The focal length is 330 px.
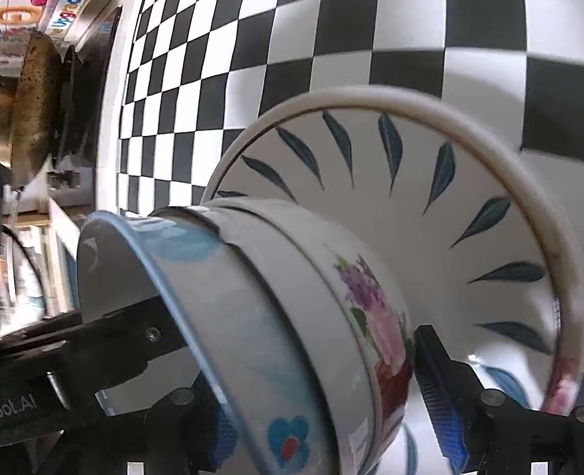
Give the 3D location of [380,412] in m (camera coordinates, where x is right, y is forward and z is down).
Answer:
(0.026, 0.090, 0.054)

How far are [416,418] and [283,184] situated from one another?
145mm

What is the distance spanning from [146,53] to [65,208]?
1.528 feet

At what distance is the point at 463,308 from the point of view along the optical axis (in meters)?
0.130

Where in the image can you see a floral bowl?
(371, 312)

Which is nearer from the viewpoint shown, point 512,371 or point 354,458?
point 354,458

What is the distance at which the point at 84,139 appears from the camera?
1.500 ft

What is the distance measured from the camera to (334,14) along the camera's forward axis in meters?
0.170

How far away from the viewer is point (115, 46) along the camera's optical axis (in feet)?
1.352

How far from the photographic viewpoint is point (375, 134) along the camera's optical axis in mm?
140

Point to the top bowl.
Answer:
(230, 339)

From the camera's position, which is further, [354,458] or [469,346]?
[469,346]

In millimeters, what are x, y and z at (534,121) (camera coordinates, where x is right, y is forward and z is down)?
(104, 112, -53)

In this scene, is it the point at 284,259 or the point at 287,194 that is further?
the point at 287,194

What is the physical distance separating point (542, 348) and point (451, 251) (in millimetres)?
61

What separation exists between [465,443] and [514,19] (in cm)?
17.5

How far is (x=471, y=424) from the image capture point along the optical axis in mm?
72

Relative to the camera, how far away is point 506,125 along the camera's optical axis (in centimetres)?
12.1

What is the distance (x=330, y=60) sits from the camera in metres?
0.176
